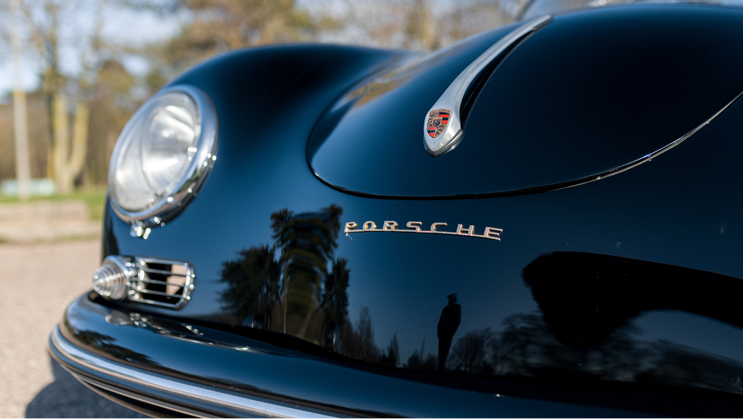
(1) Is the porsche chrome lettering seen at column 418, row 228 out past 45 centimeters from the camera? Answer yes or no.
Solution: Yes
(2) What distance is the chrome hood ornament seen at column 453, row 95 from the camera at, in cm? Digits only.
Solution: 82.2
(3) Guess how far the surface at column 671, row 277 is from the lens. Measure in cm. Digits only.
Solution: 64.5
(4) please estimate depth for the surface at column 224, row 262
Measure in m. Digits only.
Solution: 0.880
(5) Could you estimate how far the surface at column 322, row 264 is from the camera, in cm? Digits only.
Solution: 80.1
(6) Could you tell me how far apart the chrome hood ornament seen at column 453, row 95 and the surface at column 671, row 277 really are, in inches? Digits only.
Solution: 12.7
